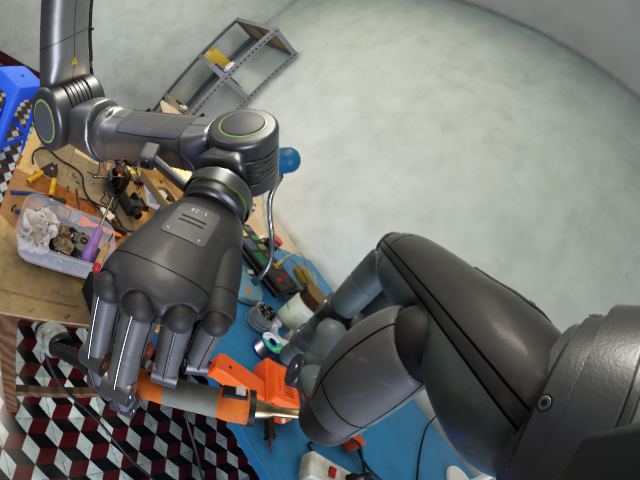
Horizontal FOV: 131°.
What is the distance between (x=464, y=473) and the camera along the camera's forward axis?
0.65 metres

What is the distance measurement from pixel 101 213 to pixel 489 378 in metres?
0.74

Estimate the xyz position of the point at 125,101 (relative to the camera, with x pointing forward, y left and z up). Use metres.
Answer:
(2.044, 1.895, 1.349)

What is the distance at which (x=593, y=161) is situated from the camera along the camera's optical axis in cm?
79.4

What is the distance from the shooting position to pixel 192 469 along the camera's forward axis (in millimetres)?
743

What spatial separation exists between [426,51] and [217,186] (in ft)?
5.61

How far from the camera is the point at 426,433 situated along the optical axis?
0.77 m

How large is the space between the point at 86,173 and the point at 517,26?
2.25 metres

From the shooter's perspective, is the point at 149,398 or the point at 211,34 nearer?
the point at 149,398

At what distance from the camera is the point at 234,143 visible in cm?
23.3

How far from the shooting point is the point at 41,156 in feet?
1.40

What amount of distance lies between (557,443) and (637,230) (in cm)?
144.6

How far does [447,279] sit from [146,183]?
724 mm

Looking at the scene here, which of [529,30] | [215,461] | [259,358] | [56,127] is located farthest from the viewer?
[529,30]

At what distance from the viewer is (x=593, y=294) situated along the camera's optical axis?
2.336ft

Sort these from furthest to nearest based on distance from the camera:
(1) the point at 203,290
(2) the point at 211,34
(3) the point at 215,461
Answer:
1. (2) the point at 211,34
2. (3) the point at 215,461
3. (1) the point at 203,290

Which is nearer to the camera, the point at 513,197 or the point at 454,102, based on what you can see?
the point at 513,197

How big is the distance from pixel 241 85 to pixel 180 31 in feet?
2.99

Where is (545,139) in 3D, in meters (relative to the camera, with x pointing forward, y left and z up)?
(0.930, -1.024, 0.457)

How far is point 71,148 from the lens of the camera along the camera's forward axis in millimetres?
551

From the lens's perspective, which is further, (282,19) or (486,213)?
(282,19)

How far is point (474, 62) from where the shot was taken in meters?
1.17

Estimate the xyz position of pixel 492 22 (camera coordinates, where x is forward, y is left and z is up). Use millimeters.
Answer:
(1160, -1093, 1378)
